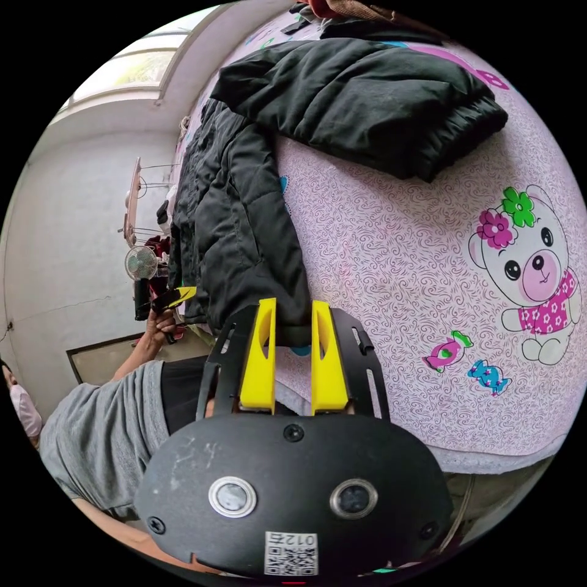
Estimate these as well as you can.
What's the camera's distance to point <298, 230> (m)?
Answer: From the lens, point <298, 230> is about 0.28 m away.
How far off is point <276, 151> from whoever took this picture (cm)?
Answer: The camera is separated from point <276, 151> by 29 cm.
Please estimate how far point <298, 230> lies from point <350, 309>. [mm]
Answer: The estimated distance from point <350, 309> to point <298, 230> is 159 mm.
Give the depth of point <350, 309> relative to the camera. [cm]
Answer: The z-distance from the camera to point <350, 309> is 23 cm.
